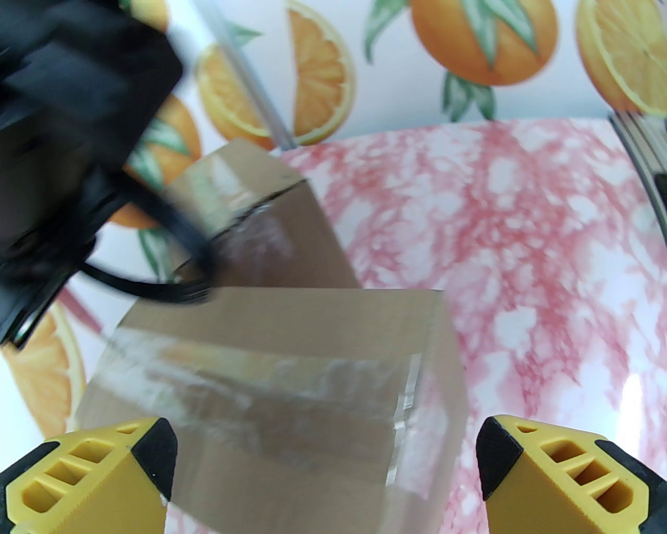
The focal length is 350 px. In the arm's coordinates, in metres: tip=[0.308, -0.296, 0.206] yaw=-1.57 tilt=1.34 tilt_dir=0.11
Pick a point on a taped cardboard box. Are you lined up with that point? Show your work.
Taped cardboard box: at (316, 410)
Where the gripper would land if lowered vertically: (351, 461)
Offset right in the picture ≈ -0.012 m
Offset up in the picture ≈ 0.023 m
Picture right, in the arm's axes = (cos(yaw), sin(yaw)) = (cos(-1.57), sin(-1.57)) = (0.001, -1.000)
Picture up, in the arm's axes = (-sin(yaw), cos(yaw)) = (1.000, 0.001)
Move = offset right * picture right + offset up * picture up = -0.012 * (0.001, -1.000) + 0.023 * (1.000, 0.001) = (0.023, 0.012) m
New position = tip + move = (0.308, -0.296) + (0.023, 0.012) = (0.331, -0.284) m
Distance to move = sqrt(0.023^2 + 0.012^2) = 0.026 m
Lined up (within 0.02 m)? 0.026 >= 0.02, so no
